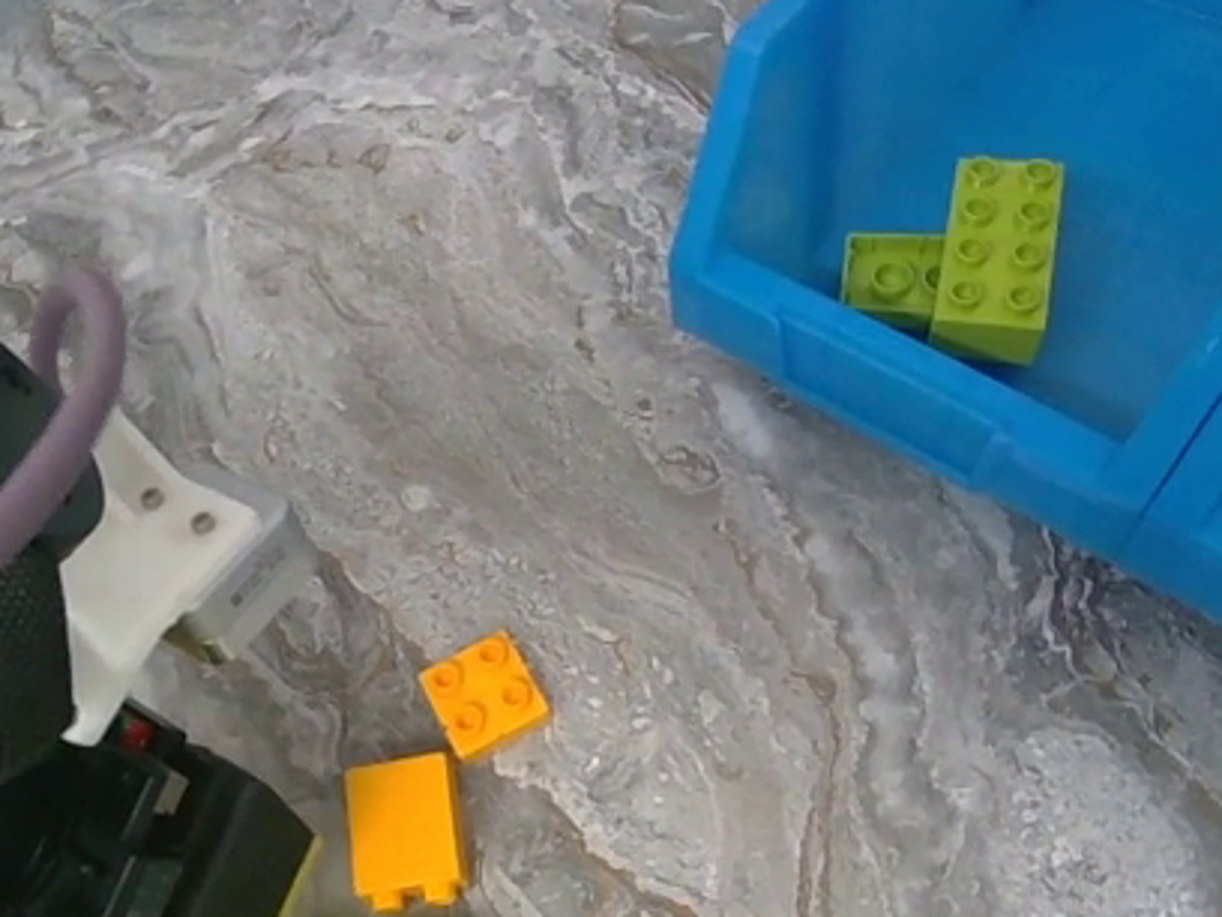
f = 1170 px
### I'm wondering whether the orange brick at (486, 699) is less wide than 2 centimetres.
No.

### What's the camera depth reading for the orange brick at (486, 699)? Answer in a sentence.
It's about 36.3 centimetres away.

### I'm wondering how far the blue bin at (1190, 40) is from the orange brick at (486, 699). Answer in a sentence.
The distance is about 34.8 centimetres.

